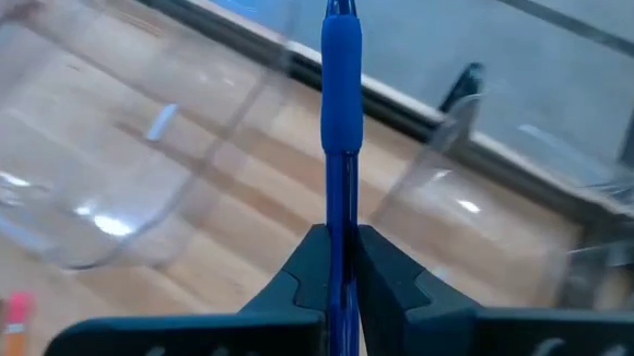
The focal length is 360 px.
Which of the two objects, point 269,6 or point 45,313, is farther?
point 269,6

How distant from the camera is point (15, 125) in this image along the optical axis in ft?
1.148

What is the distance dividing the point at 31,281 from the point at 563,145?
0.524 metres

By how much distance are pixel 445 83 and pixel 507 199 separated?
0.446ft

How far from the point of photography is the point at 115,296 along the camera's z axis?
0.299m

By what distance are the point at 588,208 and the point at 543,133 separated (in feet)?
0.288

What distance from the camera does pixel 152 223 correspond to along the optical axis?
0.322 meters

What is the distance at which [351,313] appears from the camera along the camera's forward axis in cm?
9.6

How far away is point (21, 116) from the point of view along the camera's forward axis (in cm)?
35.3

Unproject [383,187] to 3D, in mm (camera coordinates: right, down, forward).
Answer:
(63, 9, 341)

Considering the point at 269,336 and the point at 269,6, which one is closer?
the point at 269,336

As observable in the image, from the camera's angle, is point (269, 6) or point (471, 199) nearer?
point (471, 199)

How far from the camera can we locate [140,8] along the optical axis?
1.328 feet

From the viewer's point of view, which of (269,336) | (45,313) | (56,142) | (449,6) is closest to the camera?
(269,336)

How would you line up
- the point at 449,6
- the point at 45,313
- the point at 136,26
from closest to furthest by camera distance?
the point at 45,313, the point at 136,26, the point at 449,6

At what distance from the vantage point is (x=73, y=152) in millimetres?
342

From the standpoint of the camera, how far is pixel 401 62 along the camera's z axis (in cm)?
38.5

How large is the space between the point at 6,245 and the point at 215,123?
21.7cm

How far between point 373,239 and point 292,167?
25.5 cm

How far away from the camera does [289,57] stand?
1.263 ft

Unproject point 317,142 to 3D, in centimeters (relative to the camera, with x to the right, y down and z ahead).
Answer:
(0.0, -3.6, 35.5)

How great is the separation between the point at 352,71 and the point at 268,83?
30.2 centimetres

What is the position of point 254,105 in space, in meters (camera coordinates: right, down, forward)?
(-0.065, -0.075, 0.366)
